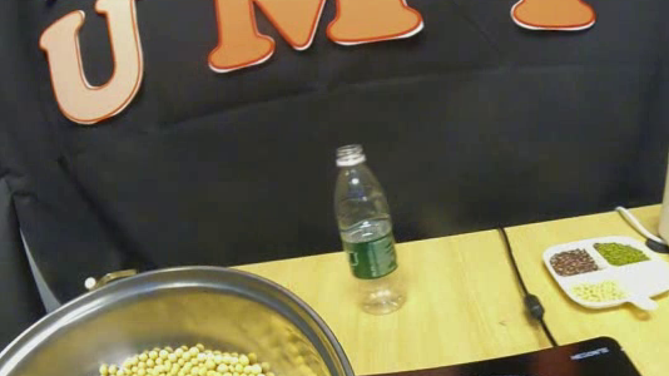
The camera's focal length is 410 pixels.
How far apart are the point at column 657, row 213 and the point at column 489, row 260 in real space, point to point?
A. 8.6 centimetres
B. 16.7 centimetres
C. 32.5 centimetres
C.
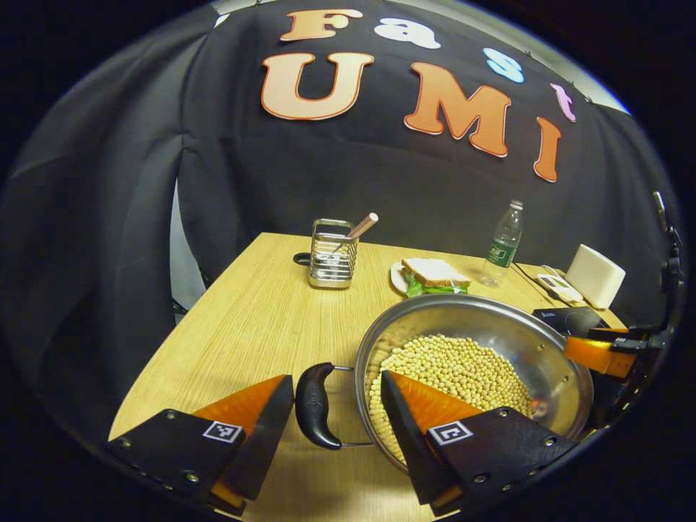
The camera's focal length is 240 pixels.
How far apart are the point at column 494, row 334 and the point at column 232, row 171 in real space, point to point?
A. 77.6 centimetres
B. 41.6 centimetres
A.
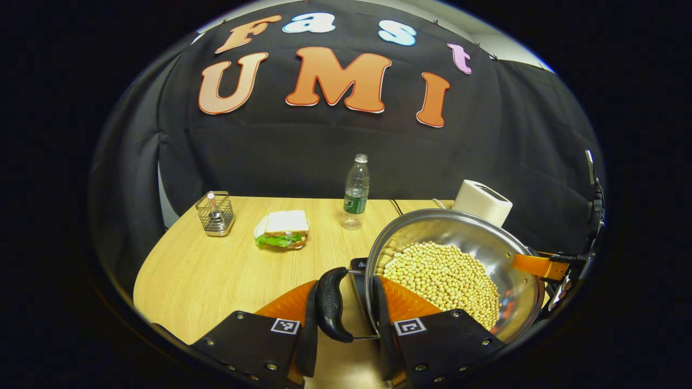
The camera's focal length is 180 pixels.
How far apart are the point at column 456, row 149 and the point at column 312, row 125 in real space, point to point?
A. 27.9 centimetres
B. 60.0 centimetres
B.
